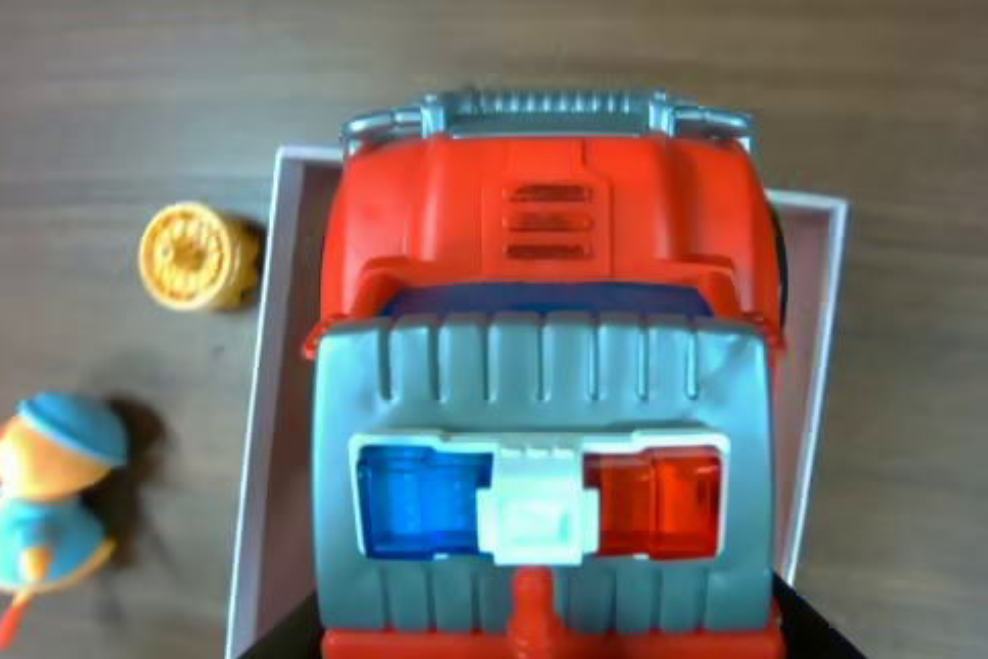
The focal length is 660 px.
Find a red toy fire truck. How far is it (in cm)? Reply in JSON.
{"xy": [548, 345], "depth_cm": 6.3}
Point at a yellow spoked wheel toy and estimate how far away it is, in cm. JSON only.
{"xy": [196, 258], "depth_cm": 31.5}
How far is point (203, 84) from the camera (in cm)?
33.8
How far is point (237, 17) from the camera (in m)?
0.33
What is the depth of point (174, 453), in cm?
34.4
